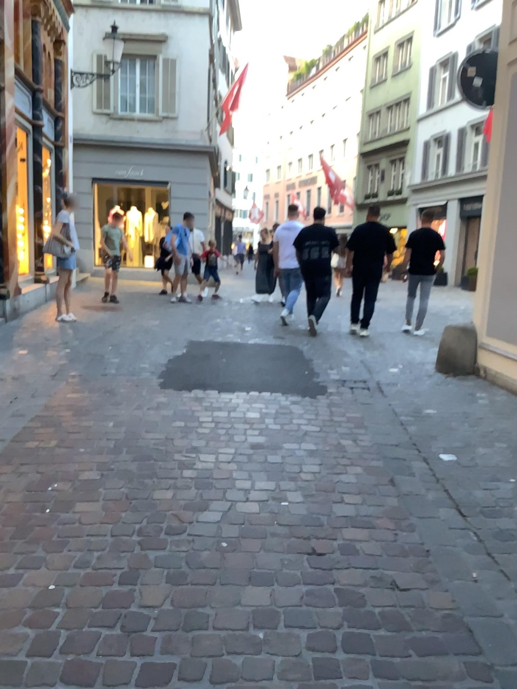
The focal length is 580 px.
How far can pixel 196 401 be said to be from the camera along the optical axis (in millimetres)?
4285

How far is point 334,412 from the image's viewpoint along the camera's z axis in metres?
4.19

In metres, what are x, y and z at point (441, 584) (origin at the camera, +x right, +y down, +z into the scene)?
(0.68, 0.92, 2.13)

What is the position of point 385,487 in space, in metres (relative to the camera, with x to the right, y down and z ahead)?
(0.66, 0.77, 2.96)

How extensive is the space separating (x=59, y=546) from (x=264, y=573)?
817 mm

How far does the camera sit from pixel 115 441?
3412 mm

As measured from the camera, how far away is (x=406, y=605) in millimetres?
1987

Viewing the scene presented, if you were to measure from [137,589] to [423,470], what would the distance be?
70.7 inches

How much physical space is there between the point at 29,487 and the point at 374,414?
2395 mm

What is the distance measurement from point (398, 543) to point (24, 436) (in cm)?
231

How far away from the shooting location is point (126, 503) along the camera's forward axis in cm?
263

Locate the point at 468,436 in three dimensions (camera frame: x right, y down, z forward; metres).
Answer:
(1.38, 0.65, 3.77)

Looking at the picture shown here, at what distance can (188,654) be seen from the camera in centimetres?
171

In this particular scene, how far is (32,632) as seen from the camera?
1773 millimetres

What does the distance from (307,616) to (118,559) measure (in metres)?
0.75

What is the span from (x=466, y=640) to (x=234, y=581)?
79 centimetres

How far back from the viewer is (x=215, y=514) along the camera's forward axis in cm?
256

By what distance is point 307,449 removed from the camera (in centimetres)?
342
